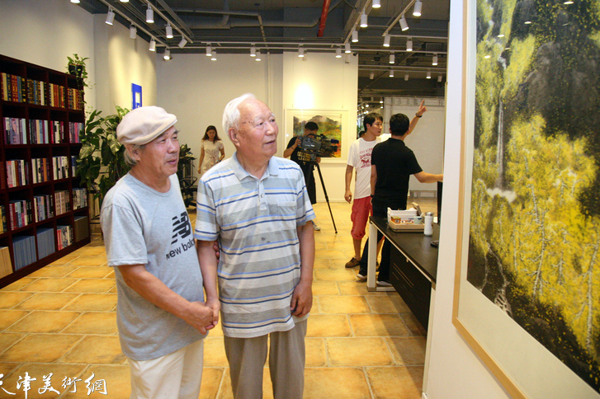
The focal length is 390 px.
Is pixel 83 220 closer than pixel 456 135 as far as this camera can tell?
No

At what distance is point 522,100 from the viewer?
1135 mm

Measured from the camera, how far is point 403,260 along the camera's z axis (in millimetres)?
3315

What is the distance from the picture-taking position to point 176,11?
325 inches

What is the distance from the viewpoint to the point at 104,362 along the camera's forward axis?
2788 mm

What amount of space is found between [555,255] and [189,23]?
9703mm

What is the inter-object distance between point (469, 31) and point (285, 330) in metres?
1.43

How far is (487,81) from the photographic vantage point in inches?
53.9

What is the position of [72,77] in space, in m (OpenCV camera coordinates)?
(-3.21, -1.73, 5.59)

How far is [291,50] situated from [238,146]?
867 centimetres

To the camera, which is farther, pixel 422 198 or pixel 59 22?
pixel 422 198

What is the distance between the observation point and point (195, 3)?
28.9 ft

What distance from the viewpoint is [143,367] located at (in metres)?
1.45

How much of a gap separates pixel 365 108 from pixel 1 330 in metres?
16.6

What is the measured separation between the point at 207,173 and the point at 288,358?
0.88m

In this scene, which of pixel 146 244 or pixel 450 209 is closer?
pixel 146 244

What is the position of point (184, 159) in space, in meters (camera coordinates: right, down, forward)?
(-2.64, -0.92, 9.04)

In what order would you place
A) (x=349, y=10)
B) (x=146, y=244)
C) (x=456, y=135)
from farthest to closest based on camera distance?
(x=349, y=10) → (x=456, y=135) → (x=146, y=244)

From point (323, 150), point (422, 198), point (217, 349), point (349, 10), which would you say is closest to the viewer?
point (217, 349)

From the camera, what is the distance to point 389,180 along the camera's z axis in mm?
3970

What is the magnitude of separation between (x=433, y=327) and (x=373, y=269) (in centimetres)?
201

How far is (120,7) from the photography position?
734cm

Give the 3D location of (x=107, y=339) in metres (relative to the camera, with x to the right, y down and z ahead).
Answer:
(-1.50, 1.09, 3.12)
